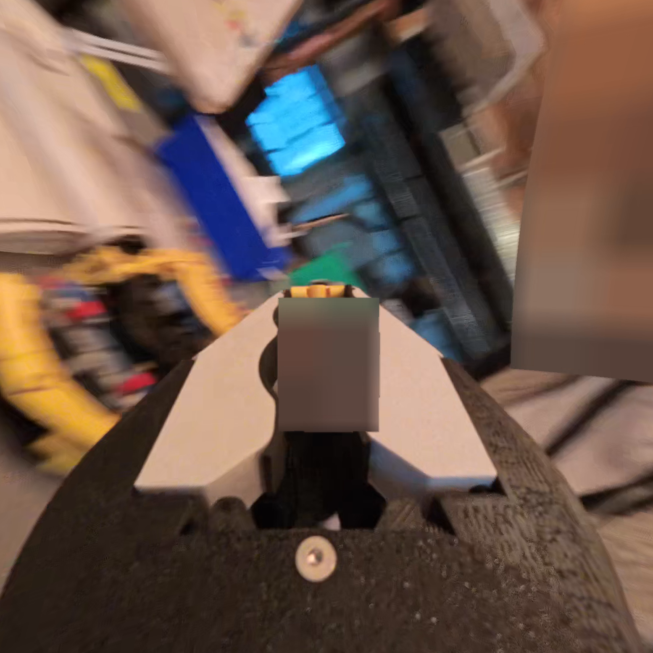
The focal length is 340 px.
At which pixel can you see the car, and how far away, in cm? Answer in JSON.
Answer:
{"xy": [7, 334], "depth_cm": 13.7}

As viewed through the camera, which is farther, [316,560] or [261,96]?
[261,96]

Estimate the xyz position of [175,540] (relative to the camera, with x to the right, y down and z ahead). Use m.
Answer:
(-0.024, 0.035, 0.055)

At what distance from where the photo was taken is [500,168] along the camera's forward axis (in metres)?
3.85

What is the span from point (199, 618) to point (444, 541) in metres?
0.04

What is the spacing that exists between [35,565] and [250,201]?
0.66 metres

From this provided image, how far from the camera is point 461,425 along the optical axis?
7.6cm

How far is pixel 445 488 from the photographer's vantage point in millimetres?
64

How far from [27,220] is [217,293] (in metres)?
0.13

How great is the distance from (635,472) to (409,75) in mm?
4362

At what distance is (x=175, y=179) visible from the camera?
0.59 meters

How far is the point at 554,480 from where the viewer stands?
6.6cm

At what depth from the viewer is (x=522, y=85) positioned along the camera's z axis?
128.21 inches

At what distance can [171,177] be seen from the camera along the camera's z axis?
58.8 centimetres

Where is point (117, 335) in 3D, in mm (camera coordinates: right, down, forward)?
(-124, 5, 198)

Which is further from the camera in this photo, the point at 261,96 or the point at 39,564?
the point at 261,96

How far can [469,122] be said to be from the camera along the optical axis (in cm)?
340.7
